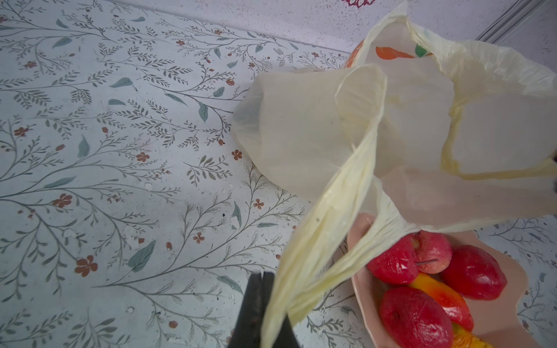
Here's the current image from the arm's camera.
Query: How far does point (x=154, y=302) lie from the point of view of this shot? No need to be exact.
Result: 20 cm
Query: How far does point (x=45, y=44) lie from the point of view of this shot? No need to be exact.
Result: 30 cm
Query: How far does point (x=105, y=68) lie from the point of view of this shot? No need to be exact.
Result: 31 cm
